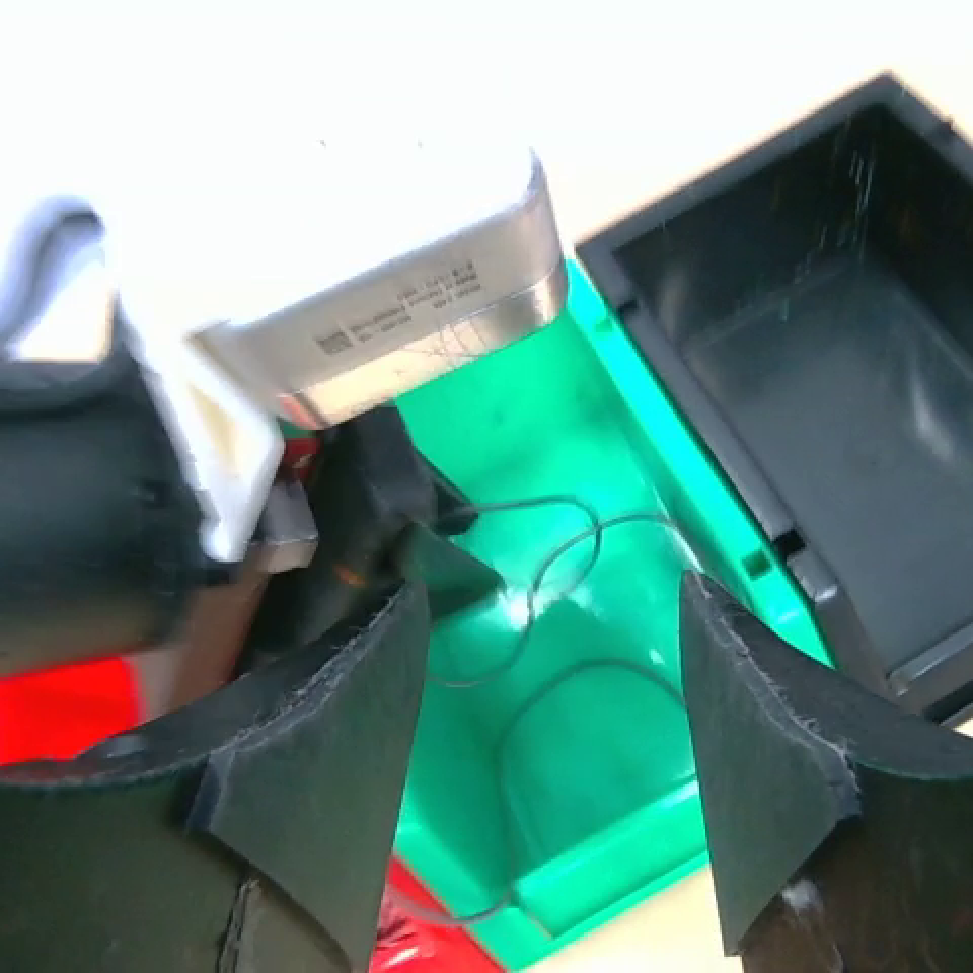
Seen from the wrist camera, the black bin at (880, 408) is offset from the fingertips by 116 millimeters right.
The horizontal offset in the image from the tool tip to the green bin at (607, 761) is 15 millimeters right.
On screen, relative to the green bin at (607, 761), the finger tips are higher.
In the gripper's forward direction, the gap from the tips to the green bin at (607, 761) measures 23 millimeters.
